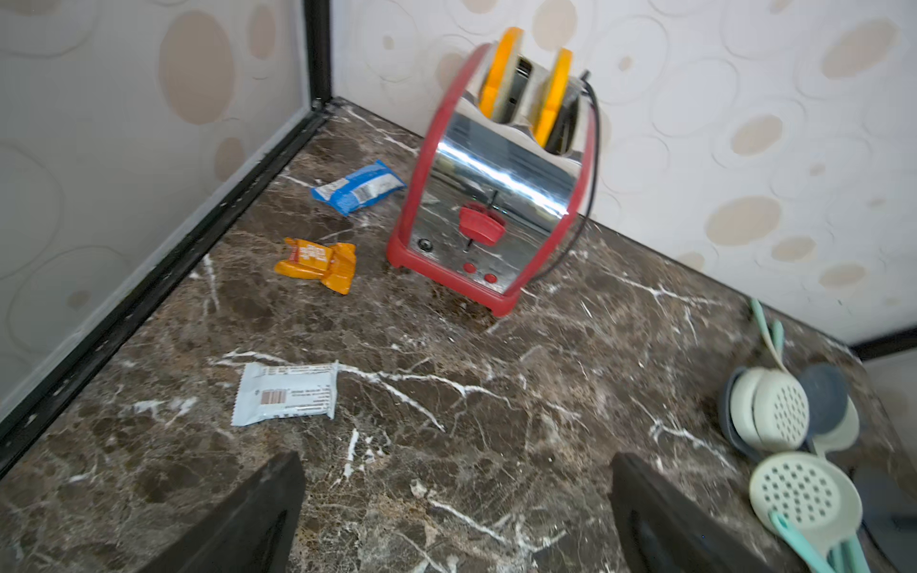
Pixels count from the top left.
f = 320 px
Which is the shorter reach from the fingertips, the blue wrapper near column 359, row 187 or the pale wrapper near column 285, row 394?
The pale wrapper, it's closer.
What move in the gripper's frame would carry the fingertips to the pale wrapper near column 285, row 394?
In the end effector's own frame, reaching the pale wrapper near column 285, row 394 takes a move of 157 millimeters to the left, 131 millimeters down and 161 millimeters forward.
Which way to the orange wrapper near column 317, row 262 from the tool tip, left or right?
Left, that's it.
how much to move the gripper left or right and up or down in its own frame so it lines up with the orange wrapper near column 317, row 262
It's 157 millimeters to the left and 56 millimeters down.
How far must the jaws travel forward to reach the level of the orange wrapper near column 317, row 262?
277 millimeters along the approach axis.
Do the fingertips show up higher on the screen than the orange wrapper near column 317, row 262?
No.
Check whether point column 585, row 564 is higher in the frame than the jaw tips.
No.
